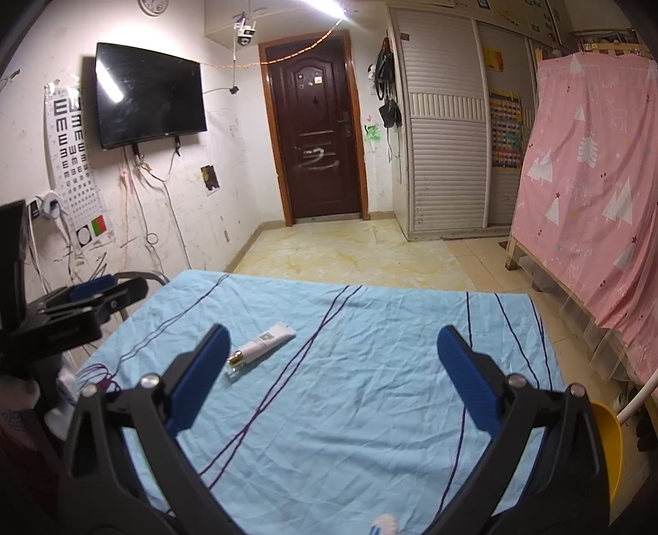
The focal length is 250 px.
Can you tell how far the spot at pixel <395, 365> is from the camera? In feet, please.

0.7

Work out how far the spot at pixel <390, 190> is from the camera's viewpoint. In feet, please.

8.1

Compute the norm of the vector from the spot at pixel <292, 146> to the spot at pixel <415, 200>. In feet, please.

4.4

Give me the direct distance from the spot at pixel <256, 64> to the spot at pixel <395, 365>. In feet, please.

9.0

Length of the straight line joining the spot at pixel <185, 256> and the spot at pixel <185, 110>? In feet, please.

3.0

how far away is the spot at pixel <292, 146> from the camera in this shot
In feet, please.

7.7

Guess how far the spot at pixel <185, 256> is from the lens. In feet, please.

4.4

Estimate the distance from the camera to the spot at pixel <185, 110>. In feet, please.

3.8

